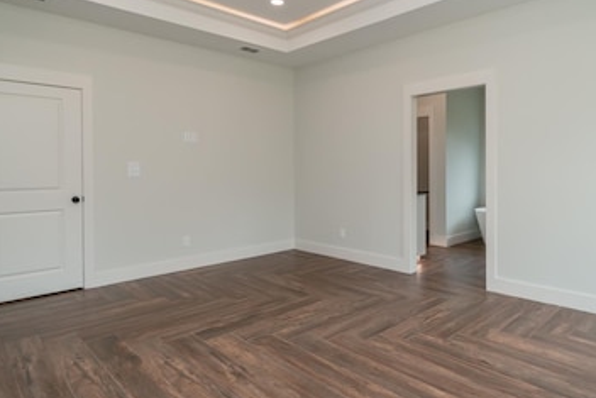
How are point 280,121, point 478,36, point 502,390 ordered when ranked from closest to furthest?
point 502,390 < point 478,36 < point 280,121

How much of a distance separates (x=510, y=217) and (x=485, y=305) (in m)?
0.87

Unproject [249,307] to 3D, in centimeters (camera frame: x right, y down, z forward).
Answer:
(-40, 96, 394)

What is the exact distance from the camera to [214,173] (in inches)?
222

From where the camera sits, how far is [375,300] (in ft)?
13.0

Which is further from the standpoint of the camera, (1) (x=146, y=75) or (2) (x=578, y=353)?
(1) (x=146, y=75)

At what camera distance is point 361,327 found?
11.0 feet

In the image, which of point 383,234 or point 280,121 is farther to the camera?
point 280,121

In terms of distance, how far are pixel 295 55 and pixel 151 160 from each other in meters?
2.25

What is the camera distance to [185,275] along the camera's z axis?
16.9 ft

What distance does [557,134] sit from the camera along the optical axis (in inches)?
137

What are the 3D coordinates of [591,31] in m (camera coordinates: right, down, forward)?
(2.45, -1.40, 3.22)

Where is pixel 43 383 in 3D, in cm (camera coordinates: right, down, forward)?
(-146, 106, 272)

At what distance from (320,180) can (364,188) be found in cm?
82

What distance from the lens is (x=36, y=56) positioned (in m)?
4.33

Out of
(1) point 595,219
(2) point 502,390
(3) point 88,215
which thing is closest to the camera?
(2) point 502,390

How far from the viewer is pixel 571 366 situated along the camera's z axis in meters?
2.53

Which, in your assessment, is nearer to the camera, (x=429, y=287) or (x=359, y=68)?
(x=429, y=287)

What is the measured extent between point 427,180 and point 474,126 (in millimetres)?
1235

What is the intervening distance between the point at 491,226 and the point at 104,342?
135 inches

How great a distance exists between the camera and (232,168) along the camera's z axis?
580 centimetres

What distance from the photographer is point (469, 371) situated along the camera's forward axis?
255 cm

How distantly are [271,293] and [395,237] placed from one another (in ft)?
5.53
